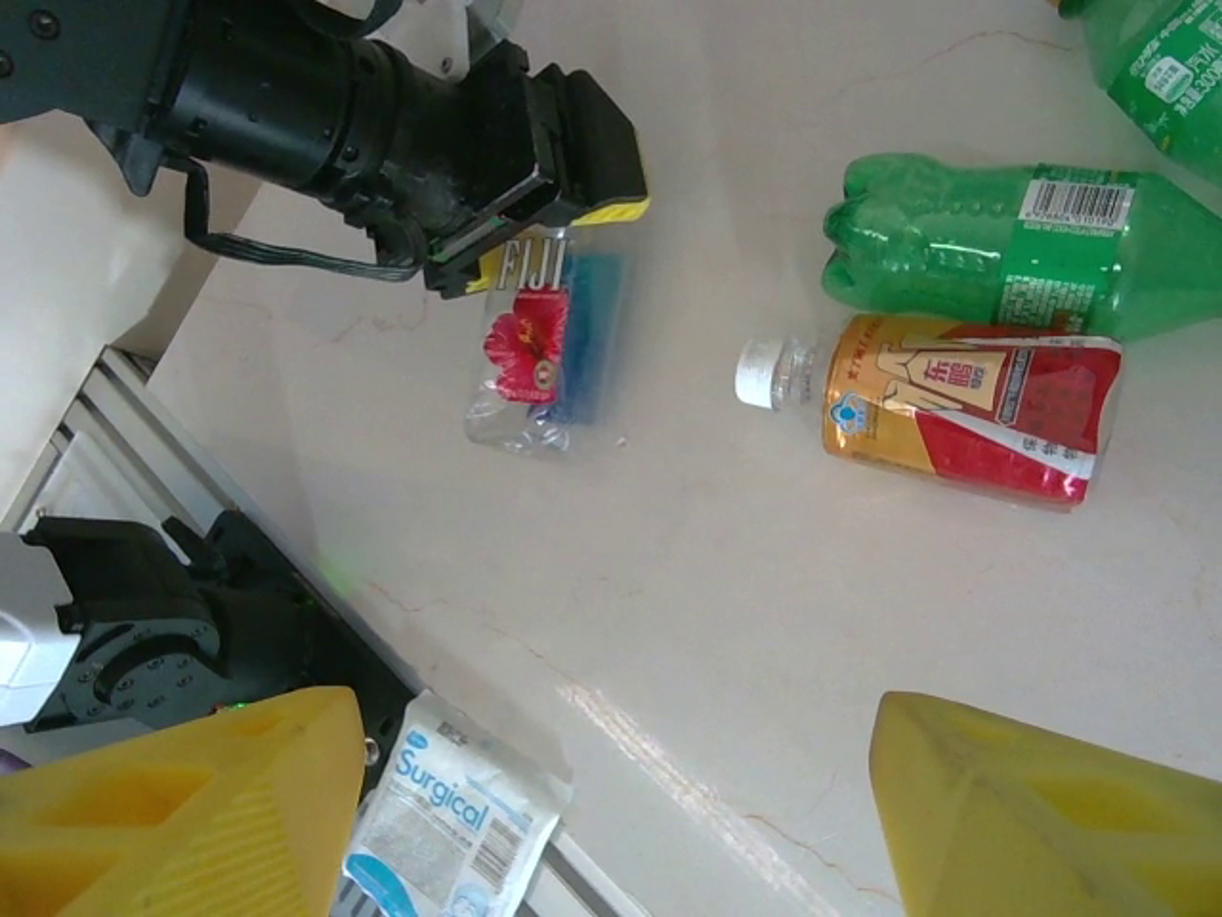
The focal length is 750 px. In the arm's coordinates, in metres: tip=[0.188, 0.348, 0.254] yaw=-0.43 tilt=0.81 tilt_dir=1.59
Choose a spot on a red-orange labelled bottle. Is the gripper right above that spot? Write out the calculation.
Red-orange labelled bottle: at (955, 392)
Spot straight below the gripper: (857, 670)
Offset right in the image ~ 0.047 m
Offset up in the image ~ 0.094 m
Image right, in the arm's axes = (cos(yaw), sin(yaw)) = (cos(-0.43), sin(-0.43)) = (0.909, -0.417)
Image up, in the arm's axes = (-sin(yaw), cos(yaw)) = (0.417, 0.909)
Move = offset right * image right + offset up * image up = 0.047 * (0.909, -0.417) + 0.094 * (0.417, 0.909) = (0.082, 0.066) m
Goal = tip + move = (0.188, 0.348) + (0.082, 0.066) = (0.270, 0.414) m
Length of the move = sqrt(0.082**2 + 0.066**2) = 0.105 m
Lined up (within 0.02 m)? 0.105 >= 0.02, so no
